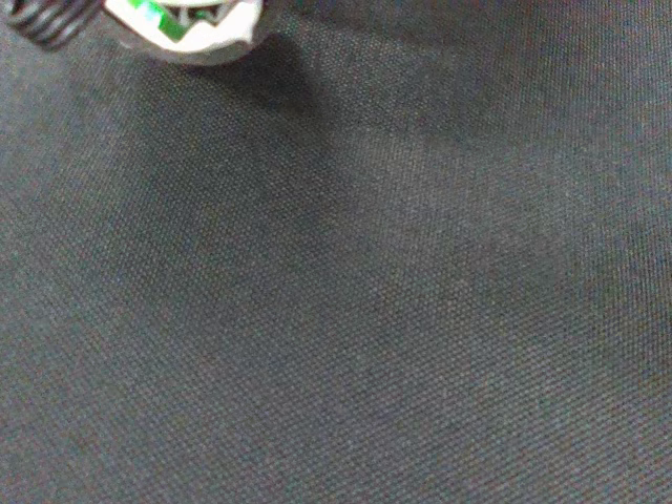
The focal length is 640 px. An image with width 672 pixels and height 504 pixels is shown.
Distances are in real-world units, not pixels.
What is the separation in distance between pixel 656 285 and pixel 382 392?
0.159ft

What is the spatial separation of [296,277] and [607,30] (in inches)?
3.26

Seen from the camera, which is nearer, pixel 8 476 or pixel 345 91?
pixel 8 476

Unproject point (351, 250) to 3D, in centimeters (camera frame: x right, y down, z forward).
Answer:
(0.2, 0.0, 10.4)

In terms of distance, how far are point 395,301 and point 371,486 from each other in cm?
2.8

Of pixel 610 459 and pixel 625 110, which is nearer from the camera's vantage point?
pixel 610 459

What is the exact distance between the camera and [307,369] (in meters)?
0.094

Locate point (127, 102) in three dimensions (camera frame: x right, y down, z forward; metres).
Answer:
(-0.037, -0.027, 0.114)

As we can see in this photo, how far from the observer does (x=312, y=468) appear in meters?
0.088

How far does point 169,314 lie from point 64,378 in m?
0.017

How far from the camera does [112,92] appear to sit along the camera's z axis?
0.115 m

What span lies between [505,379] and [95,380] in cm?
5.9

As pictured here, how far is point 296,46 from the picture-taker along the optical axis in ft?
0.404

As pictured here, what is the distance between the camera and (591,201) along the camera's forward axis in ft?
0.364

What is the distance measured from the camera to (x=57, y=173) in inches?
4.20

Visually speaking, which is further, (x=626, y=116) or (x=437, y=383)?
(x=626, y=116)

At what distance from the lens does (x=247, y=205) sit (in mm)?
106

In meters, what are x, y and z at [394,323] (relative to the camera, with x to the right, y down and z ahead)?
(0.008, 0.011, 0.098)

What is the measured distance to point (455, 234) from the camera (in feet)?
0.349

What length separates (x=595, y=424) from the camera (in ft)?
0.306
